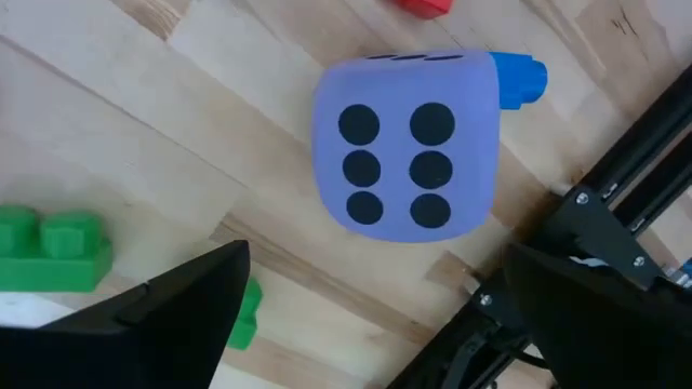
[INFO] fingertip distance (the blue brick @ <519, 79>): 16.1 cm
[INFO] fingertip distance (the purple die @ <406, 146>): 5.2 cm
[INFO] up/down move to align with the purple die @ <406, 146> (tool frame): up by 2.5 cm
